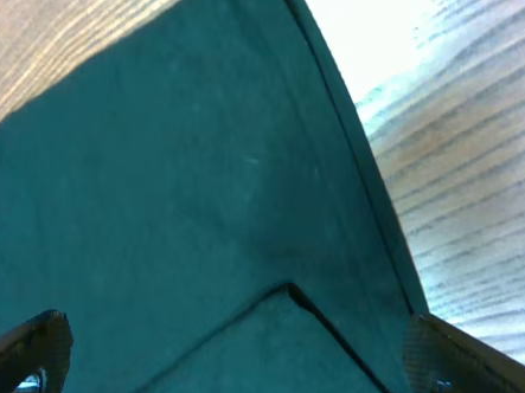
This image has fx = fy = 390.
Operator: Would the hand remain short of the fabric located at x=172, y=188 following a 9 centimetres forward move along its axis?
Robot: yes
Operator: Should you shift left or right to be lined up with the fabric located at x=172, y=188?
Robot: Left, judging by the image.
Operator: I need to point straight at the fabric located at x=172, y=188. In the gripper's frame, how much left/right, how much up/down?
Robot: It's 3.9 centimetres to the left and 2.4 centimetres down in the gripper's frame.
